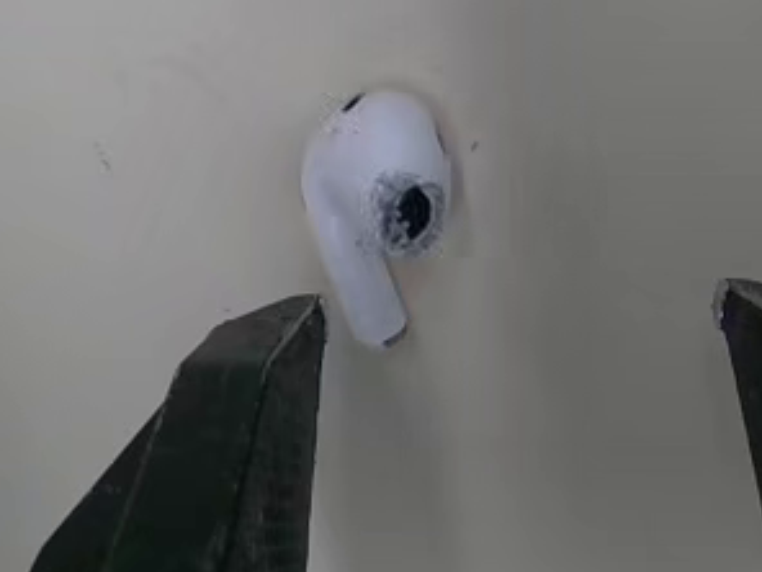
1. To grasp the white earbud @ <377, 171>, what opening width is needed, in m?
About 0.015 m, judging by the image.
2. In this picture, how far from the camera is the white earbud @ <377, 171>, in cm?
I'd estimate 11.2 cm.
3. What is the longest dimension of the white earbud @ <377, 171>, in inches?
1.2 in, roughly.
